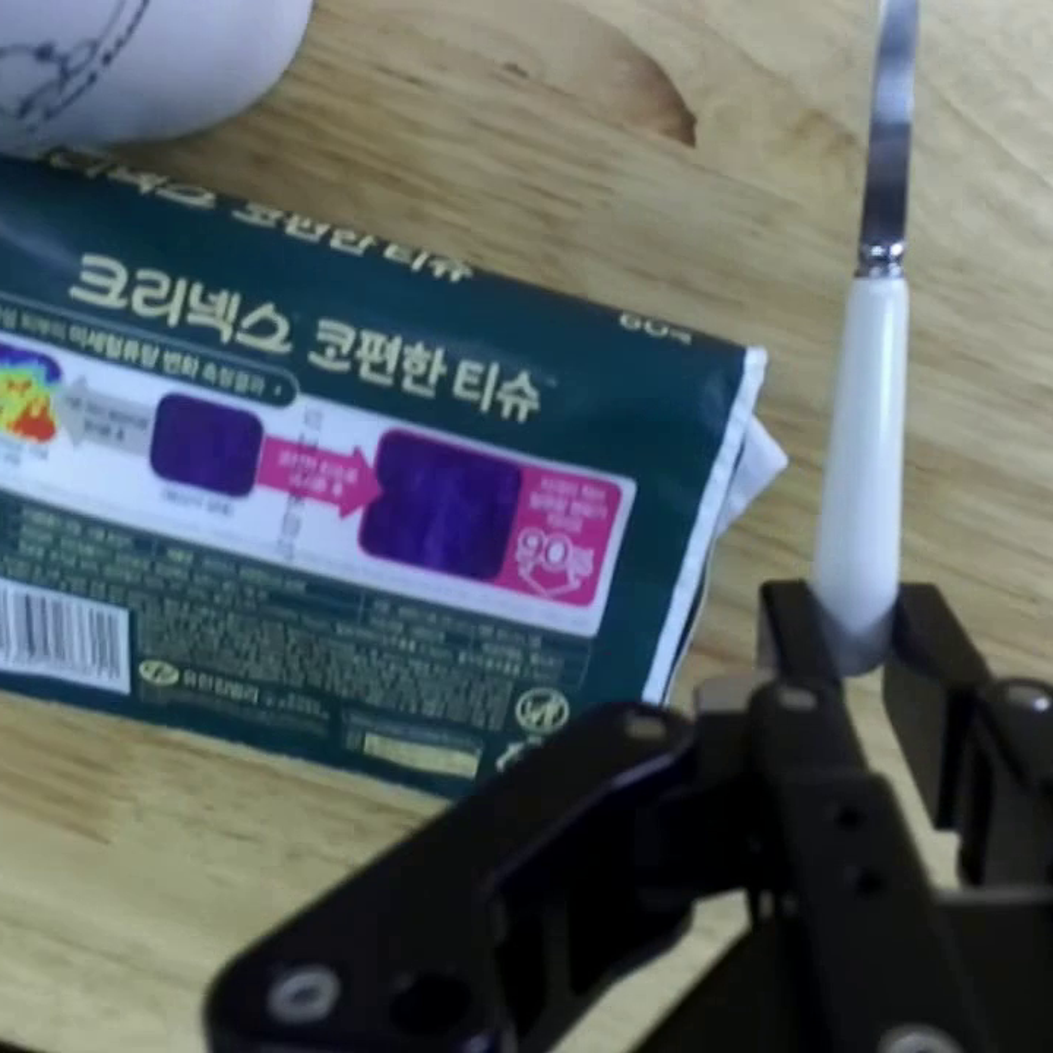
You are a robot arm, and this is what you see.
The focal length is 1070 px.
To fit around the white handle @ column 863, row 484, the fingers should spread 1.1 centimetres.
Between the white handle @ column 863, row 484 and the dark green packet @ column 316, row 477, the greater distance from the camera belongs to the dark green packet.
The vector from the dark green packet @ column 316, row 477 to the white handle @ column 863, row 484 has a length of 10.5 centimetres.
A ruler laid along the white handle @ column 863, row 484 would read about 5.9 centimetres.
